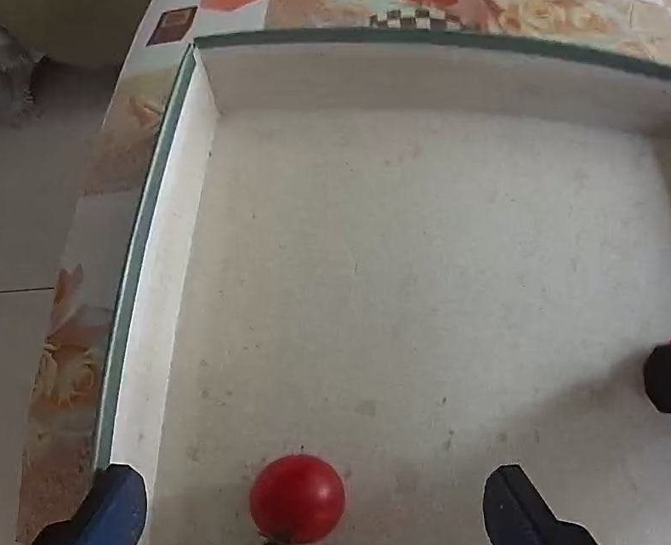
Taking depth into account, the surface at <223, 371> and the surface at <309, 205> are 6 cm apart.
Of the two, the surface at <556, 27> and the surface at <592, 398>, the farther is the surface at <556, 27>.
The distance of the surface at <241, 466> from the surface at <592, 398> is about 10 cm.
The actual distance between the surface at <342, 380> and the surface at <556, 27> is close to 18 cm.
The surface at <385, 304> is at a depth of 15 cm.
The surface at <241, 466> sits 13 cm from the camera.
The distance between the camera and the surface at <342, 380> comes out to 14 cm.
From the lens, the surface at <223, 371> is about 15 cm away.
